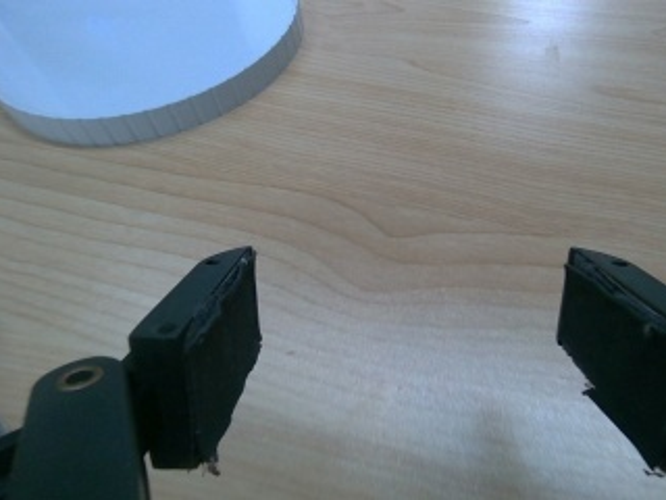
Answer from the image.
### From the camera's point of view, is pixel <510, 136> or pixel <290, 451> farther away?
pixel <510, 136>

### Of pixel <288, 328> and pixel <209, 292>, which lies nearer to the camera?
pixel <209, 292>

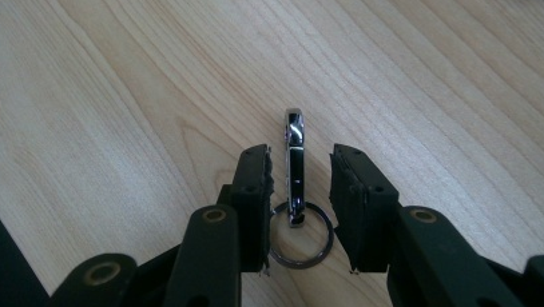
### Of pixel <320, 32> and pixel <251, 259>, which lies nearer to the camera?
pixel <251, 259>

